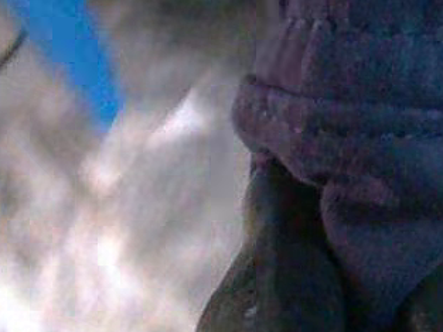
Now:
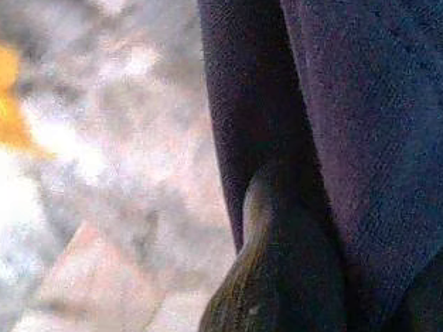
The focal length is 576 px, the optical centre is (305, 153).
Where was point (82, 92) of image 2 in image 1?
[41, 261]
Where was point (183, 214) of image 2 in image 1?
out of view
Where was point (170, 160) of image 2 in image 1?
out of view
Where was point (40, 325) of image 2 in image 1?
out of view
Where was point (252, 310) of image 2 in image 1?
on the gripper
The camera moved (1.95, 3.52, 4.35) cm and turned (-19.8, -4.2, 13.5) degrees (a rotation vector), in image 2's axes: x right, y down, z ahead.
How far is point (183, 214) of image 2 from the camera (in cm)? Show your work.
Match in image 1: out of view, so can't triangulate
Depth by eye ~ 88.0 cm
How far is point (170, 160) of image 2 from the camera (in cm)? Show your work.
Match in image 1: out of view, so can't triangulate
Depth by eye ~ 90.1 cm
